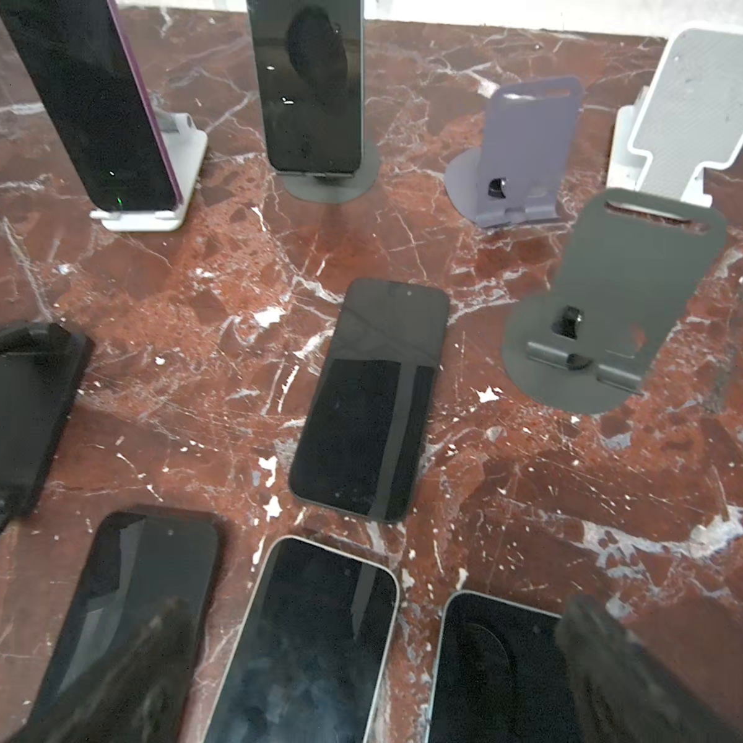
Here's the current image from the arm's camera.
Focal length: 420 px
**Question:** If the end effector should aim straight at the white stand at pixel <186, 140>, what in-plane move is needed? [centimetres] Positive means right and down.
**Answer:** (-15.7, -9.3)

**Question:** what's the side-to-side gap from the fingers to the grey stand at pixel <587, 334>
[centimetres] Use signs: + is right.
**Answer:** 11.4

**Question:** do i go right to grab the dark phone at pixel <67, 37>? True or false?
**Answer:** false

**Question:** How far is the white stand at pixel <186, 140> in front of your fingers, counting only the gripper's forward direction? [centimetres]
**Answer:** 35.6

